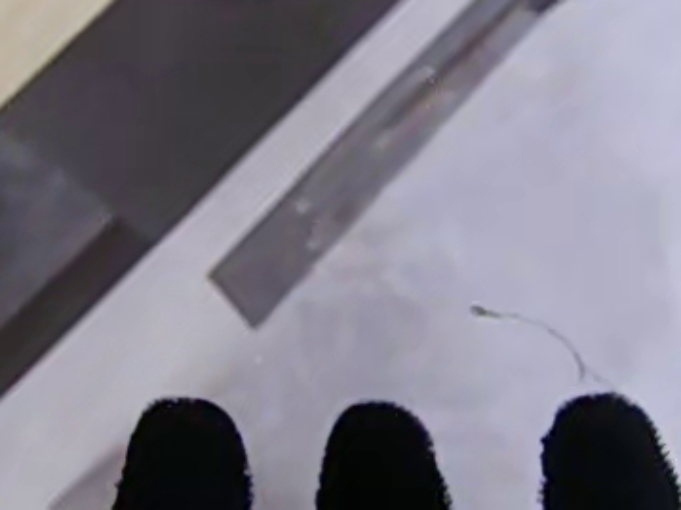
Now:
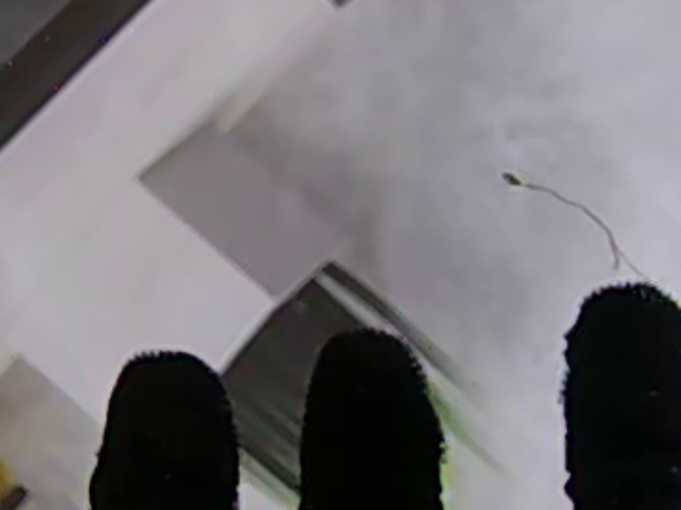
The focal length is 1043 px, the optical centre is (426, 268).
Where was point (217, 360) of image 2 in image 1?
out of view
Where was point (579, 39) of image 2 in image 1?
[487, 347]
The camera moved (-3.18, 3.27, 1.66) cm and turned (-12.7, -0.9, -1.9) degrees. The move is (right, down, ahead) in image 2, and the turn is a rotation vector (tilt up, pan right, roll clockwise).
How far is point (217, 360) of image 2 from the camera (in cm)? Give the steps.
Match in image 1: out of view, so can't triangulate
Estimated depth ≈ 42.3 cm
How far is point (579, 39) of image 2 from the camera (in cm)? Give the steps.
Match in image 1: (487, 347)
Lens distortion: small
Corrected for the turn = (487, 347) rotated by (12.7, 0.9, 1.9) degrees = (505, 117)
Parallax in y = 117 - 39 = 78 px
Pixels from centre = 117 - 268 = -151 px
Depth = (focal length * move down - pixels from centre * move ahead) / parallax = (1043 * 3.27 - (-151) * 1.66) / 78 = (3410.61 - (-250.66)) / 78 = 3661.27 / 78 = 46.9 cm
